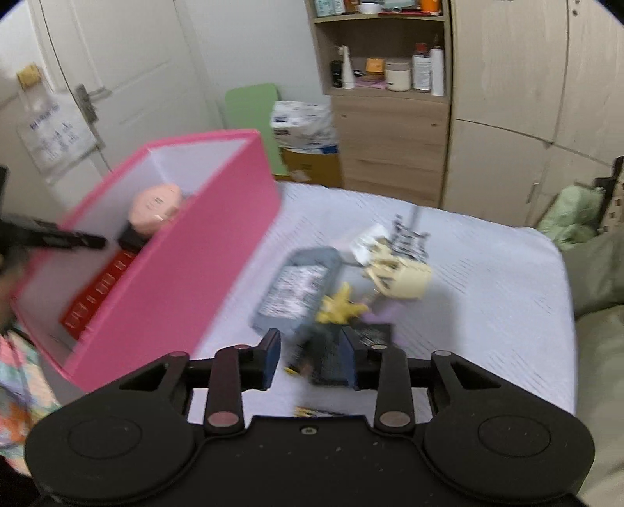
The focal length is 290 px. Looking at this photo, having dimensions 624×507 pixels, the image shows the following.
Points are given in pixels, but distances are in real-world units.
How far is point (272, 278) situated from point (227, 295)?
0.049 m

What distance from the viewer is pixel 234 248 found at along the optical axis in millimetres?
282

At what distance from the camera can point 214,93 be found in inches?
59.92

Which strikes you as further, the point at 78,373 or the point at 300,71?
the point at 300,71

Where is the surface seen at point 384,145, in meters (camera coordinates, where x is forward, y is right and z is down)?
(1.063, 0.311, -0.499)

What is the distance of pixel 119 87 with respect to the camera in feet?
3.185

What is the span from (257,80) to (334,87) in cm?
63.1

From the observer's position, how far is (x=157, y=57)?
107.7 cm

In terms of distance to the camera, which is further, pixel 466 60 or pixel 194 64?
pixel 194 64

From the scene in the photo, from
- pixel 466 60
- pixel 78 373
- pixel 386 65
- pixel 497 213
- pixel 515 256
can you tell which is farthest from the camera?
pixel 497 213

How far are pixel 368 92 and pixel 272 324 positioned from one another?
1033 millimetres

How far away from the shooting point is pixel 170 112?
1.297 metres

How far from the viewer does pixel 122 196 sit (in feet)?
1.099

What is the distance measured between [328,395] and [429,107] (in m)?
1.022

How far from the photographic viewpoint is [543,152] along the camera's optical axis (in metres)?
0.714

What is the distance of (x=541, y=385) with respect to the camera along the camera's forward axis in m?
0.167

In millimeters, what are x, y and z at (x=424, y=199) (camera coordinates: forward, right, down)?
(1172, 514, -307)

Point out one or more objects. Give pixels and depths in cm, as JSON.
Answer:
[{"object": "grey rectangular pack", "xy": [296, 289], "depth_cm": 26.6}, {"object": "pale patterned bedcover", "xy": [488, 273], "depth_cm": 24.9}]
